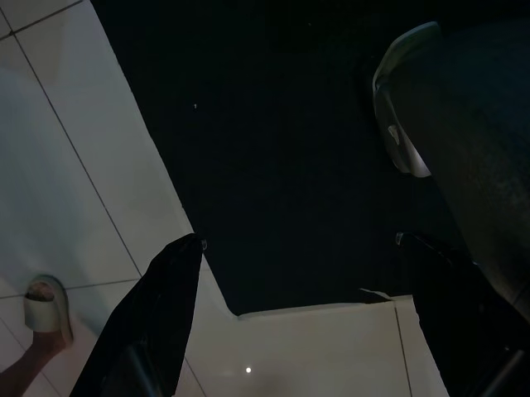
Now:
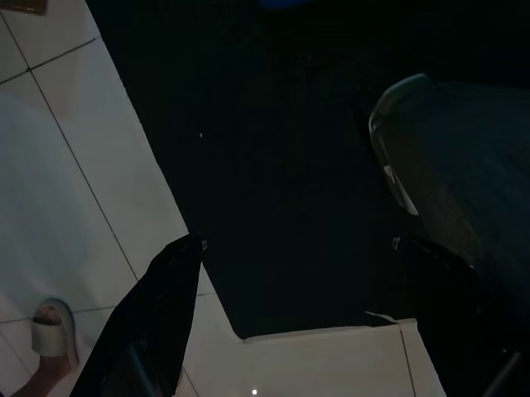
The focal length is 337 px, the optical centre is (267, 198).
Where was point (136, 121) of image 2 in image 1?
[127, 92]
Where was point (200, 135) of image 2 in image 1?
[195, 105]
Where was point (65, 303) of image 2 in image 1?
[58, 280]
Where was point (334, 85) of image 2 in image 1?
[335, 54]
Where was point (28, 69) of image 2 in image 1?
[11, 32]
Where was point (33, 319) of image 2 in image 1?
[25, 296]
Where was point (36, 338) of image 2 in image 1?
[28, 314]
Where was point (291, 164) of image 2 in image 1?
[288, 137]
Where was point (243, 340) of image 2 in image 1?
[238, 316]
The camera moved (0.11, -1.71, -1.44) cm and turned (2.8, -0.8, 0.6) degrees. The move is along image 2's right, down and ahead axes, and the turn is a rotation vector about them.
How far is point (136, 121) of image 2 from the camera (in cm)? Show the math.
Same point in image 1: (127, 92)
Lens distortion: small
With the camera's turn undone = (127, 92) rotated by (-2.8, 0.8, -0.6) degrees = (133, 112)
Shift in y = 112 − 121 = -9 px, too small to triangulate
Depth ≈ 66.9 cm
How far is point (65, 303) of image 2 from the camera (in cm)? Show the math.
Same point in image 1: (58, 280)
Lens distortion: small
With the camera's turn undone = (58, 280) rotated by (-2.8, 0.8, -0.6) degrees = (63, 299)
Shift in y = 299 − 303 = -4 px, too small to triangulate
Depth ≈ 90.3 cm
